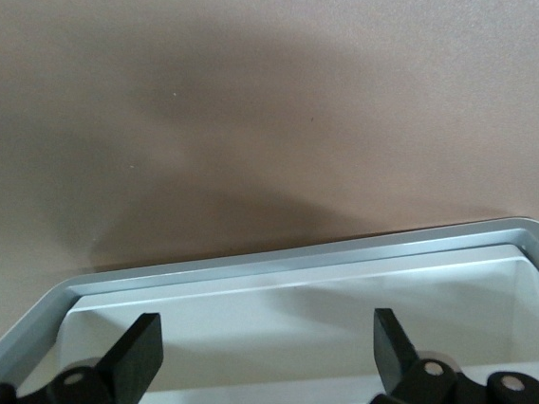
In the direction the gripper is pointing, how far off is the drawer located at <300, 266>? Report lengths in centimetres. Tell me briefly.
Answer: Around 3.5 cm to go.
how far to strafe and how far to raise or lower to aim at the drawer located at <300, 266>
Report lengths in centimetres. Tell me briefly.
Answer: 1.4 cm right and 1.3 cm up should do it.
